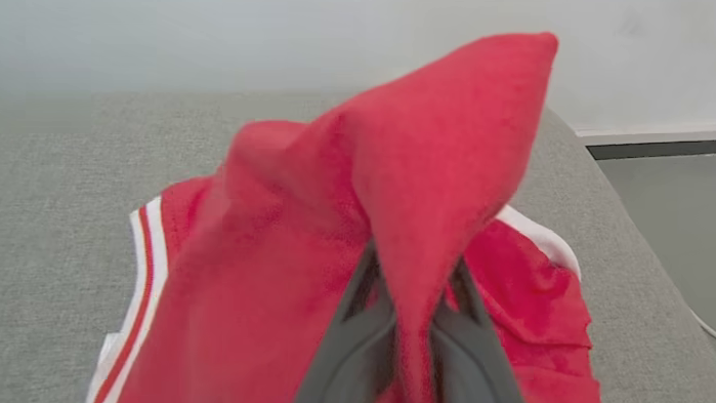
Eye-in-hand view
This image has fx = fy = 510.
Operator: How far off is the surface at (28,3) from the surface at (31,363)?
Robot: 46 cm
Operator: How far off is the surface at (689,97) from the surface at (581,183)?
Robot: 48 cm
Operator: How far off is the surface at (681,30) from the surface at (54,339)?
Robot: 73 cm
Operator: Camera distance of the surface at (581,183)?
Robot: 37 cm
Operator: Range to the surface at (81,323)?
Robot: 26 cm
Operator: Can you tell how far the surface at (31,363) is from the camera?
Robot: 25 cm
